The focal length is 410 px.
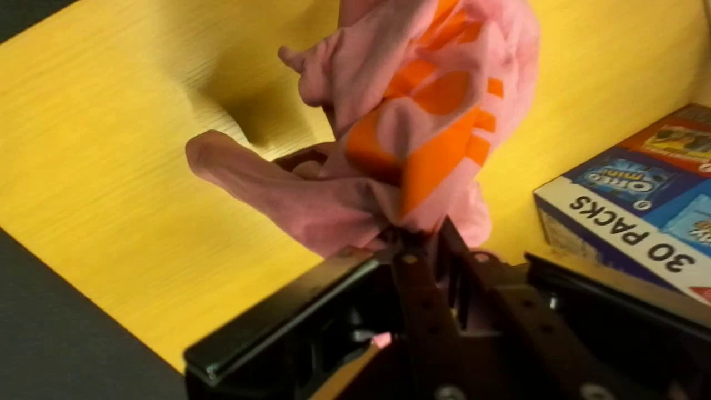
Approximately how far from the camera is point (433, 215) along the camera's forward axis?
0.148 meters

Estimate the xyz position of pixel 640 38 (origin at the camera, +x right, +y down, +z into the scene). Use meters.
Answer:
(0.316, -0.180, 0.453)

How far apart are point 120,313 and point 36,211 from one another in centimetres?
13.9

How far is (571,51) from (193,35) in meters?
0.381

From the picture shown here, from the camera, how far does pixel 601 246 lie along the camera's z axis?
43.4 cm

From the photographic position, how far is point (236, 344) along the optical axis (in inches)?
3.49

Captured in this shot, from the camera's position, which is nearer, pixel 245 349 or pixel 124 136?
pixel 245 349

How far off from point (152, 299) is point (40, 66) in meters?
0.252

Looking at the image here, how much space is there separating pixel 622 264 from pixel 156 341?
517mm

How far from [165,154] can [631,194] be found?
489mm

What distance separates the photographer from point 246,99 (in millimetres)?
381

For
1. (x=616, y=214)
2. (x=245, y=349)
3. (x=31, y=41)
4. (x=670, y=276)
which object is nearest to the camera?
(x=245, y=349)

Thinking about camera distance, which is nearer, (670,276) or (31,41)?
(31,41)

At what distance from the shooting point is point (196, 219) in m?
0.423

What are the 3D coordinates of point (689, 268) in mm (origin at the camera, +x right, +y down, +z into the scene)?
(295, 60, 362)

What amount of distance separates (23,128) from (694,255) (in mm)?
599

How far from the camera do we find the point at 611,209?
1.468 feet

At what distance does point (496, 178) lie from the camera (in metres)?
0.492

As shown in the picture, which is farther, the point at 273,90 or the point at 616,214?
the point at 616,214

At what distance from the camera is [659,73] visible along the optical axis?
481 mm

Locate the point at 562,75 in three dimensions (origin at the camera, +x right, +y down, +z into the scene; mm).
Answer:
(227, -138, 449)

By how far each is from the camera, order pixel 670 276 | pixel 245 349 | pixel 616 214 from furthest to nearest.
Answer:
pixel 616 214
pixel 670 276
pixel 245 349

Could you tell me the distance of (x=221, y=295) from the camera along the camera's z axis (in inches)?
18.57
